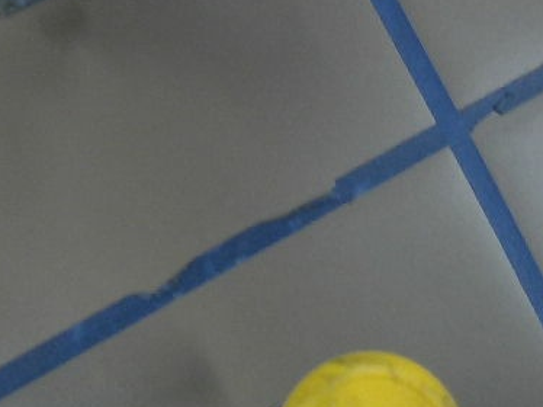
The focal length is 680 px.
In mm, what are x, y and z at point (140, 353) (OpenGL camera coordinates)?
(-46, -53, -243)

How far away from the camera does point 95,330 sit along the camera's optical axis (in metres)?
0.240

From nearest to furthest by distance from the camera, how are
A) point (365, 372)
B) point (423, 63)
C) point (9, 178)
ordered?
point (365, 372), point (9, 178), point (423, 63)

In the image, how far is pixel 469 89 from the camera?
0.260m

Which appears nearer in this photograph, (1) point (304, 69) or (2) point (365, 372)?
(2) point (365, 372)

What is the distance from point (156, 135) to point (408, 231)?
10.0 cm

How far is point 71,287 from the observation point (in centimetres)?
23.9

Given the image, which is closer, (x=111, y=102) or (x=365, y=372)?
(x=365, y=372)

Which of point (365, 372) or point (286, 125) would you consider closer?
point (365, 372)

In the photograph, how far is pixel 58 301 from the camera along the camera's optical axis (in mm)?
239

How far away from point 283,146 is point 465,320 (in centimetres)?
9.8

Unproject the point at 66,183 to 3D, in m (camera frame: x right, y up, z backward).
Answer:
(-0.071, 0.007, -0.239)

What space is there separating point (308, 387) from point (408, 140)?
0.469ft

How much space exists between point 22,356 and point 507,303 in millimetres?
181

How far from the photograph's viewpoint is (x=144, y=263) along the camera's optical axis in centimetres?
24.3

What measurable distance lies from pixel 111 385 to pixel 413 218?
0.126 metres

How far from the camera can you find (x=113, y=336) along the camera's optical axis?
241 millimetres

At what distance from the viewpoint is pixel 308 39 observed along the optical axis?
0.251 metres

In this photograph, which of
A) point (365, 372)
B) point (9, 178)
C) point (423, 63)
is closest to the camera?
point (365, 372)

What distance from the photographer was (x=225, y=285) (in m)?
0.247

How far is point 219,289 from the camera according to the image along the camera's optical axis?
24.6 centimetres

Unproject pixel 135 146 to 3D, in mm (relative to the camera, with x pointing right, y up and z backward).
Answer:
(-48, 20, -242)
